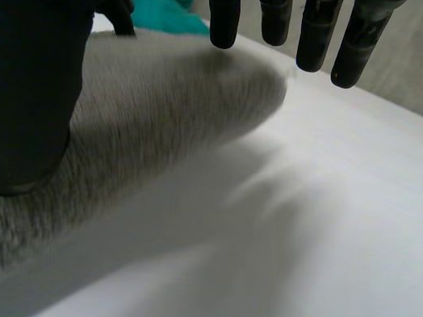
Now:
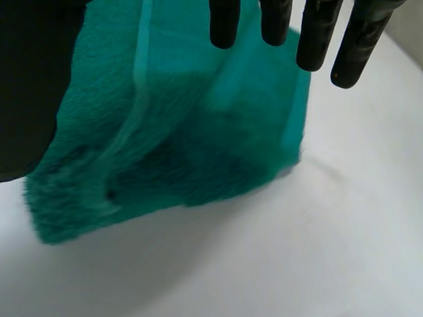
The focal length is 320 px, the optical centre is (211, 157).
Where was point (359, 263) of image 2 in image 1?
out of view
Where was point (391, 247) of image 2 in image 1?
out of view
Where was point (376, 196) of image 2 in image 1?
out of view
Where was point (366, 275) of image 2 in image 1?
out of view
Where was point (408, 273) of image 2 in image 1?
out of view
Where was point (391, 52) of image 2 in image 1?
[419, 125]
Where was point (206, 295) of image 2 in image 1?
out of view
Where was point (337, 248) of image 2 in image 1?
out of view
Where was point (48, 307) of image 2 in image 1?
out of view
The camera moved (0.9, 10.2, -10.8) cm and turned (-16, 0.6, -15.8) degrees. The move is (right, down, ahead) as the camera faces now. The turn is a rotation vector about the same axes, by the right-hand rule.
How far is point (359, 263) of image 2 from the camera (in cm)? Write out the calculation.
Same point in image 1: out of view, so can't triangulate
Depth ≈ 22.3 cm
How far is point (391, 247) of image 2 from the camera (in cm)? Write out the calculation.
Same point in image 1: out of view, so can't triangulate
Depth ≈ 24.9 cm
